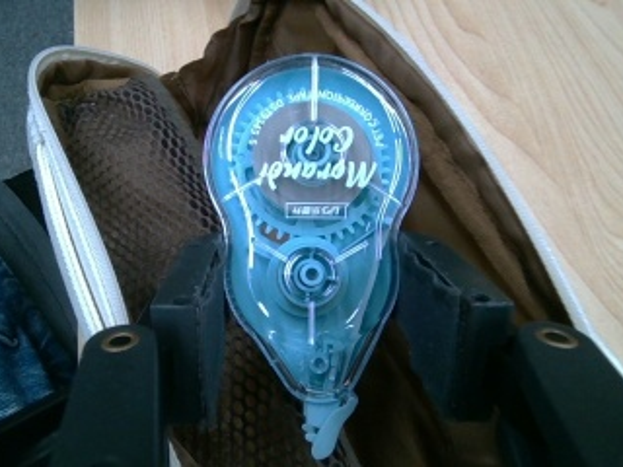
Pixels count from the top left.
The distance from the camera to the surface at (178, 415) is 7.0 cm.
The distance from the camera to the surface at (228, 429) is 11.5 cm.
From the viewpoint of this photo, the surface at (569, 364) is 6.4 cm away.
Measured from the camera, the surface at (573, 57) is 28.6 cm away.
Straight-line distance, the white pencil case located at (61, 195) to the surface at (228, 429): 8.0 cm.
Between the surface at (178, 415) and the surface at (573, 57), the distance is 32.1 cm.
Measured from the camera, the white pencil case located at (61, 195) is 11.3 cm away.
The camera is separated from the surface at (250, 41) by 18.3 cm.
